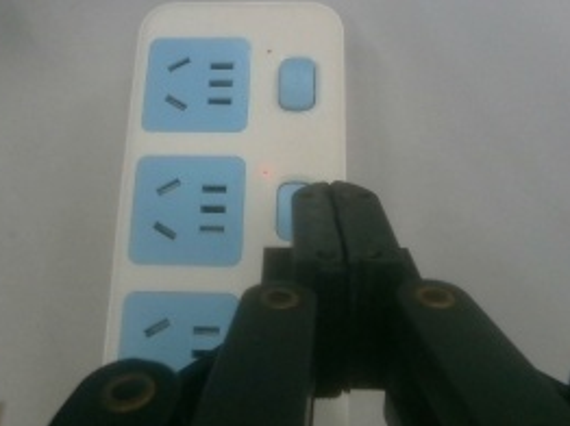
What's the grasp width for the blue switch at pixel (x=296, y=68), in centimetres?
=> Close to 1.1 centimetres.
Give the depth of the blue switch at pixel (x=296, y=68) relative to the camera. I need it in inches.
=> 6.1 inches, roughly.
